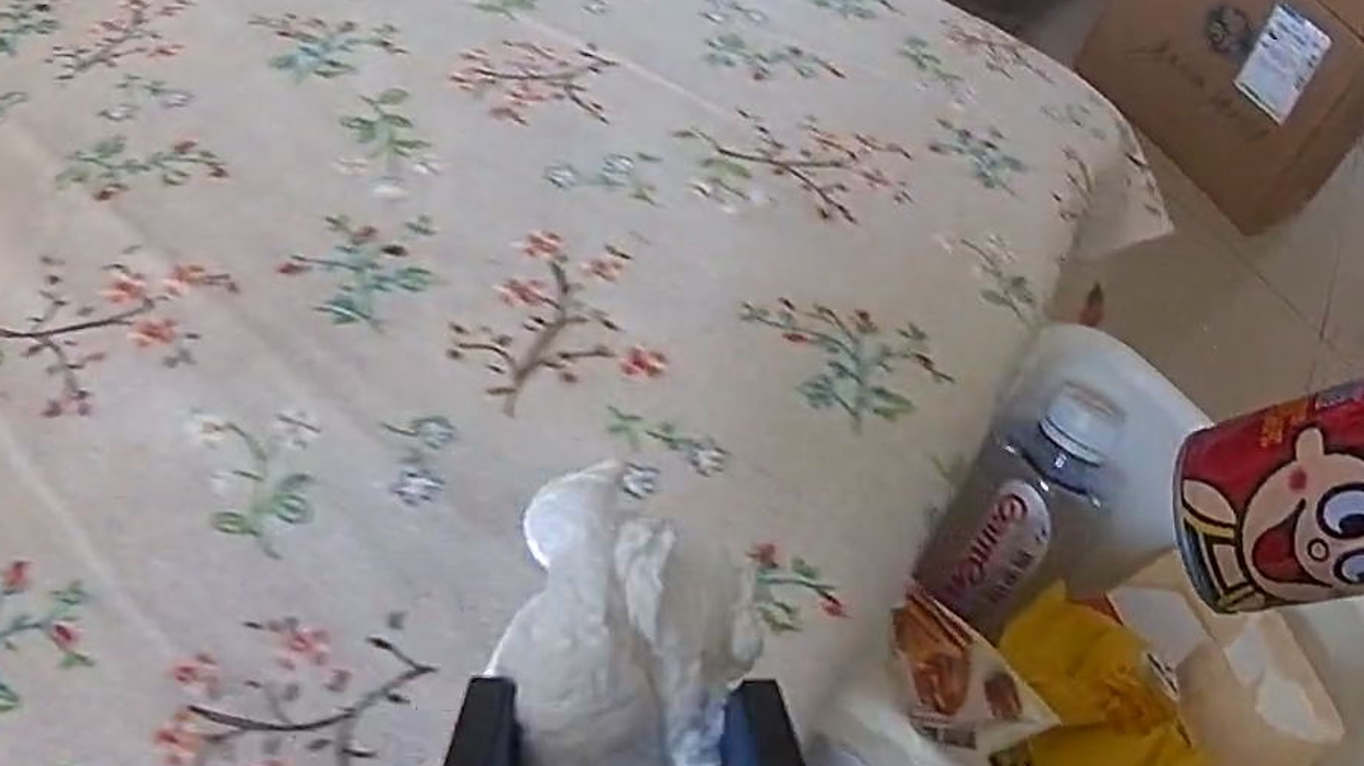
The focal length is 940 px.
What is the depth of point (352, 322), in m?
0.22
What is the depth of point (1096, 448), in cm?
33.5
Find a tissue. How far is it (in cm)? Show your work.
Location: (639, 633)
Edges: (492, 660), (723, 701)
Apparent size = √((723 - 492)² + (701 - 660)²) = 235 px
Actual size ≈ 2.8 cm
Depth = focal length · actual size / apparent size = 940 · 2.8 / 235 = 11.2 cm
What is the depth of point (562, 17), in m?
0.31
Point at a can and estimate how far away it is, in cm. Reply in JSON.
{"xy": [1287, 510], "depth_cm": 17.0}
